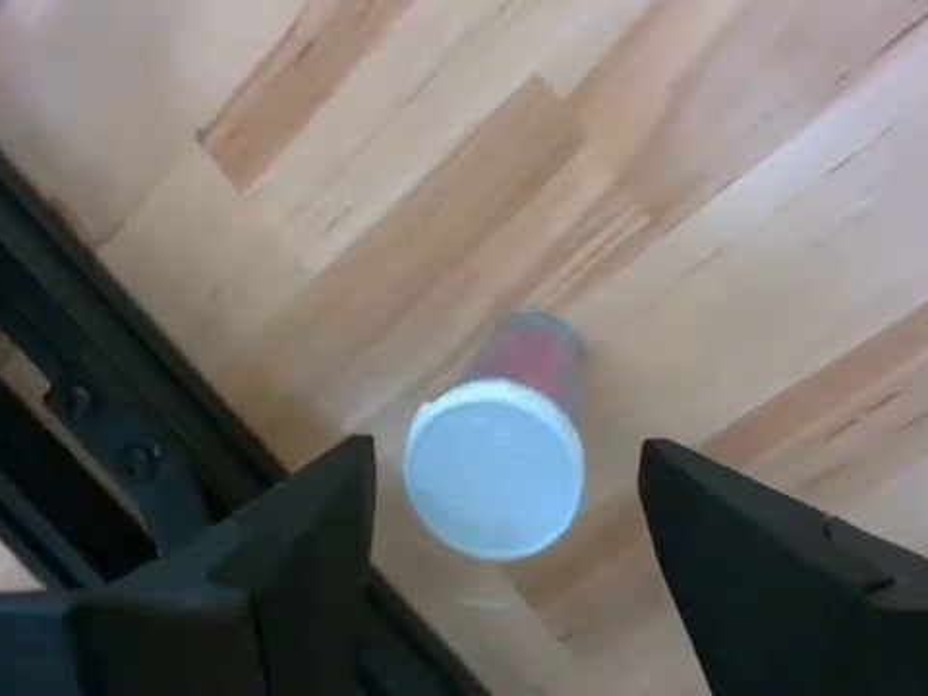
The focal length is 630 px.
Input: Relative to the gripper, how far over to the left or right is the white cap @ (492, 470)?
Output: That's 5 mm left.
